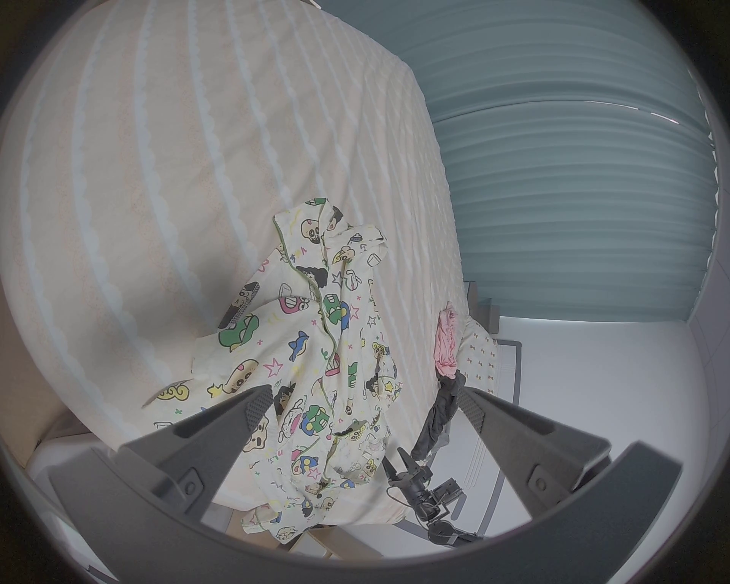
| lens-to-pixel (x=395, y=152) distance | 49.8 cm. |
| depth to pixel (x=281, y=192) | 24.1 cm. |
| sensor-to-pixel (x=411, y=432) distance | 65.1 cm. |
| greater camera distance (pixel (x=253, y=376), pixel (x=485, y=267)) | Pixel (x=485, y=267). |
